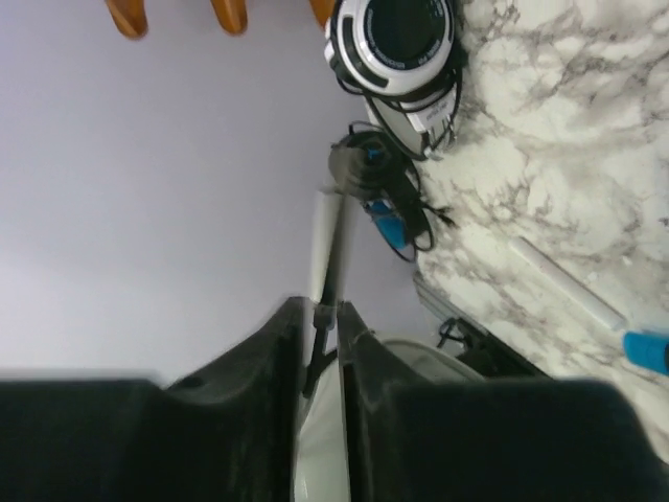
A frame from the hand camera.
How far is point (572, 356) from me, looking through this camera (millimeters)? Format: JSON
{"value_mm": 387}
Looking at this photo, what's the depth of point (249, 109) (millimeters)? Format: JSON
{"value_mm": 707}
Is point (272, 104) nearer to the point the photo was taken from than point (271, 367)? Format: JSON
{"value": false}
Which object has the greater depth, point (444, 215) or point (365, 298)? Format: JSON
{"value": "point (365, 298)"}
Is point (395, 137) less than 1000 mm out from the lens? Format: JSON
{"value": true}
